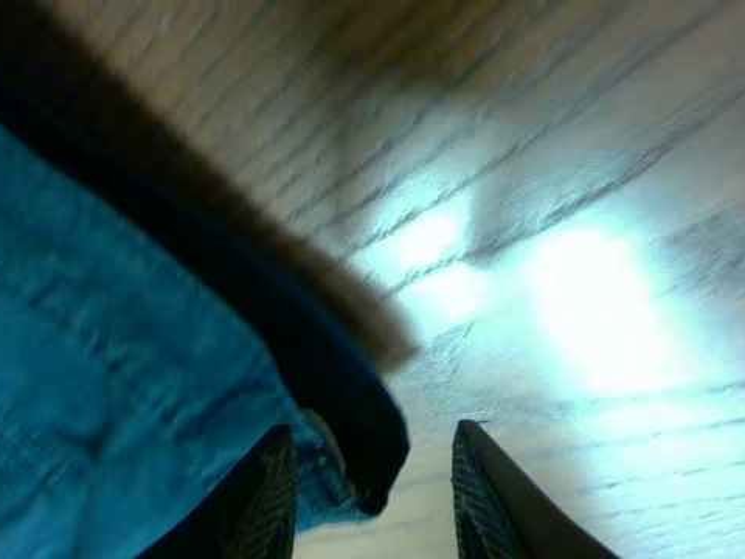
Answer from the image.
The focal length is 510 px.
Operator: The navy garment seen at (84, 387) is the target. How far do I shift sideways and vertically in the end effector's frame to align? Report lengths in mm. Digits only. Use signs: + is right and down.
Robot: [-88, 23]
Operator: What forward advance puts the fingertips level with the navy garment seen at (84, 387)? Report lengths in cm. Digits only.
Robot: 5.3
